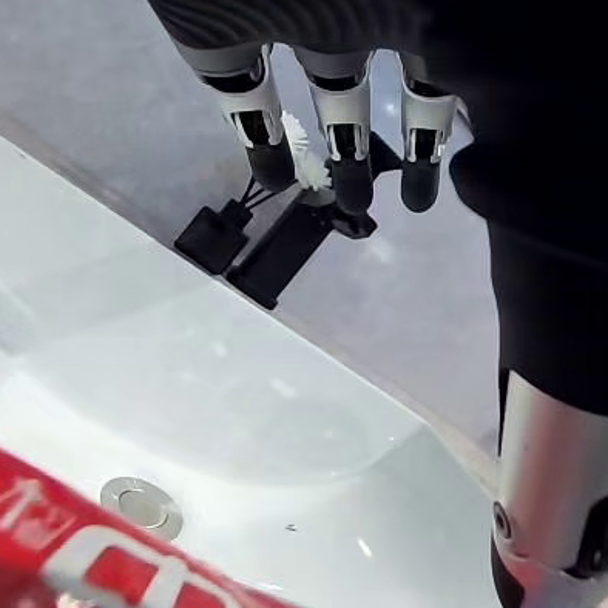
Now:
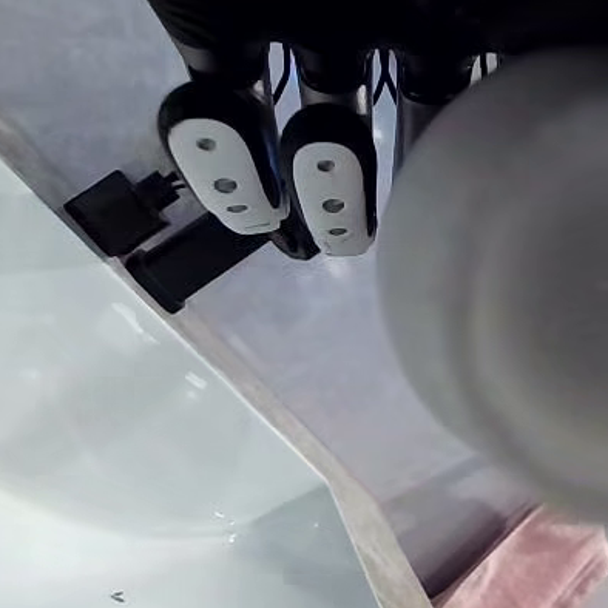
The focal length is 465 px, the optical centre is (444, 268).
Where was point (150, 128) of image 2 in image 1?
[216, 167]
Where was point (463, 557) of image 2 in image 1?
hidden
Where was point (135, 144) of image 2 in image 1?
[206, 183]
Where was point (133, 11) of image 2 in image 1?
[177, 77]
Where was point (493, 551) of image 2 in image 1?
hidden
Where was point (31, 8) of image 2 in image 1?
[103, 97]
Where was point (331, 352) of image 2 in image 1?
[400, 319]
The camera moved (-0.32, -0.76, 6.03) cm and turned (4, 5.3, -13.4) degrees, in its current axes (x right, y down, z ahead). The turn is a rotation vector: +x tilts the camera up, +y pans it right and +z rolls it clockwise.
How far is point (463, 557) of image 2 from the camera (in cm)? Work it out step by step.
Match in image 1: hidden, so can't triangulate
Estimated depth ≈ 63.5 cm
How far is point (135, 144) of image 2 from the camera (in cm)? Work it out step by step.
Match in image 1: (206, 183)
Lens distortion: small
Corrected for the turn = (206, 183) rotated by (-4, -5.3, 13.4) degrees = (177, 153)
Shift in x = 177 − 135 = 42 px
Pixels from centre = 177 − 444 = -267 px
Depth = (focal length × move right − pixels from centre × move ahead) ÷ shift = (465 × (-0.32) − (-267) × 6.03) ÷ 42 = (-148.8 − (-1610.01)) ÷ 42 = 1461.21 ÷ 42 = 34.8 cm
